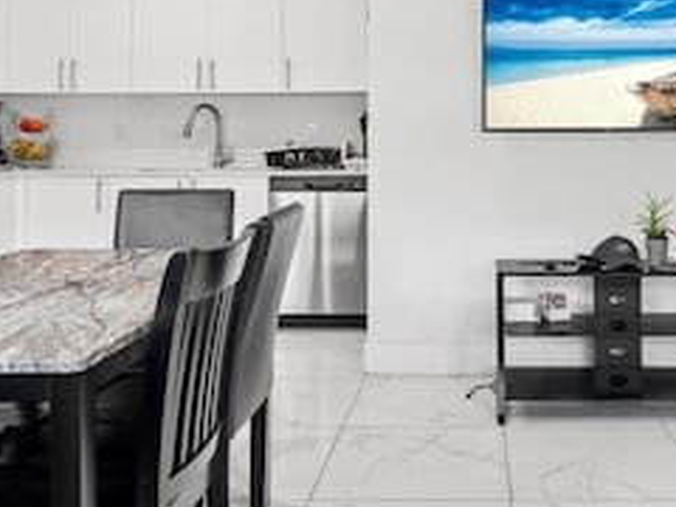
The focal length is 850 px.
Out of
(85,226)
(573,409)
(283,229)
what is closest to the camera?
(283,229)

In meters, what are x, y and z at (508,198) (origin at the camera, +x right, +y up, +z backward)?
(0.81, 0.26, -3.93)

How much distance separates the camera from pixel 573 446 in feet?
10.3

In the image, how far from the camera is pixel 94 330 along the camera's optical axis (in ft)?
5.11

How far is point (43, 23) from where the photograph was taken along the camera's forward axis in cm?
544

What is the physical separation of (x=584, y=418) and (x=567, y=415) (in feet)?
0.25

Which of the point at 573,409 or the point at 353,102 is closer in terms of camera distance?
the point at 573,409

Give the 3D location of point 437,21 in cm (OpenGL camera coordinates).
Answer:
(47, 110, -386)

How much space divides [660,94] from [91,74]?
3.51 meters

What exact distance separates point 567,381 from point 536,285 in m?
0.55

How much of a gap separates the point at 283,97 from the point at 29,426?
3.76 m

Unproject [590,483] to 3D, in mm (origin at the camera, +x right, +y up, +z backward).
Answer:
(816, -720, -2785)

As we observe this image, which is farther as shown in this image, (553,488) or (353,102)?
(353,102)

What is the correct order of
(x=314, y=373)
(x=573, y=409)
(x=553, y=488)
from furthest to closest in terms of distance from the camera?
(x=314, y=373) > (x=573, y=409) > (x=553, y=488)

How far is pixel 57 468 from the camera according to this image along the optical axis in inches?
54.6

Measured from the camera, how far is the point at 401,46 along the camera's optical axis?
390cm

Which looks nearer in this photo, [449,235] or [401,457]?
[401,457]

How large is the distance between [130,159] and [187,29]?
1.00m

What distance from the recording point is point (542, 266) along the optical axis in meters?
3.53

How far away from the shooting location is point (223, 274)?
5.04ft

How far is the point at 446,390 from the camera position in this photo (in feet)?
12.6

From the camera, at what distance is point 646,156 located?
3.80 meters

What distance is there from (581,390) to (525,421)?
0.26 m
